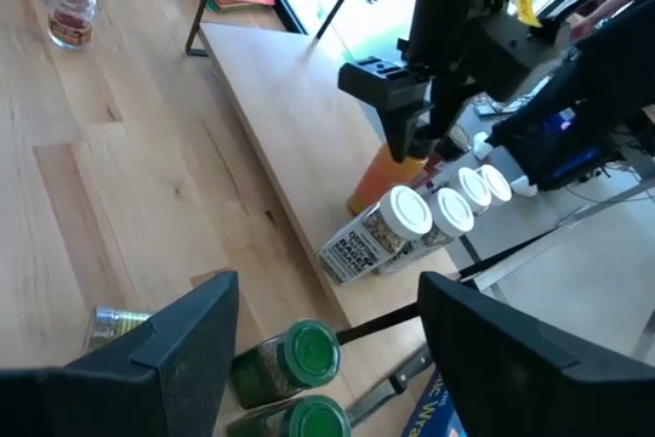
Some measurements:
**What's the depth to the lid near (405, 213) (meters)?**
It's about 0.311 m away.

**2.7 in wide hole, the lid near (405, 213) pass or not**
Yes

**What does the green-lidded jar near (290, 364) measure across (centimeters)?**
About 3.7 cm, judging by the image.

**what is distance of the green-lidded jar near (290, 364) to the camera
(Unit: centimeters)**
Roughly 25.1 cm.

